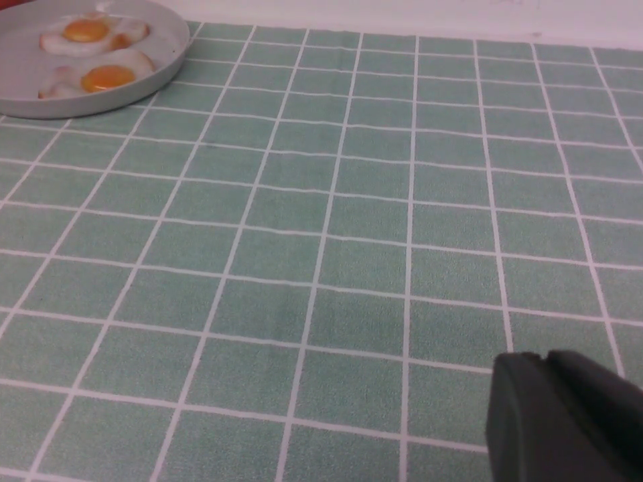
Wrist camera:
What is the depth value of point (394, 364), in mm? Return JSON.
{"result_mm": 282}
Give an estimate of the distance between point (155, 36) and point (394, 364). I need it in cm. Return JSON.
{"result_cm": 37.1}
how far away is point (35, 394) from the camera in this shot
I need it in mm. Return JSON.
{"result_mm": 264}
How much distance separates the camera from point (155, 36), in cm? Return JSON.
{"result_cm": 51.5}
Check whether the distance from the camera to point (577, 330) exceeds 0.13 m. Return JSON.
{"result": true}
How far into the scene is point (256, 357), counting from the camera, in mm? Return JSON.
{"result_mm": 282}
